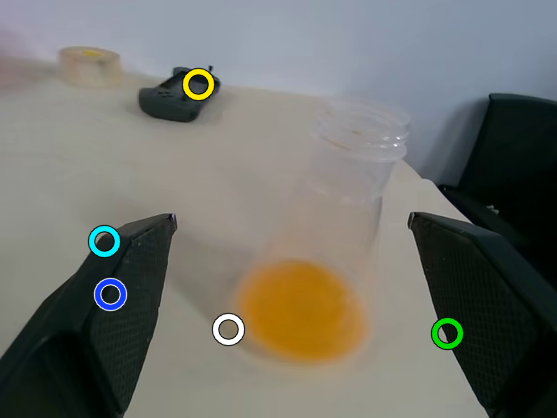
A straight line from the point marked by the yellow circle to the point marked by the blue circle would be 26.9 inches long.
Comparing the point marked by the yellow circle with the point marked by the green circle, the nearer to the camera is the point marked by the green circle.
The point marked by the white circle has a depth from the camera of 9.8 inches.
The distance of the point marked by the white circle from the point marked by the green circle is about 7.6 inches.
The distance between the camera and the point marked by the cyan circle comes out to 2.9 inches.
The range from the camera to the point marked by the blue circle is 2.4 inches.
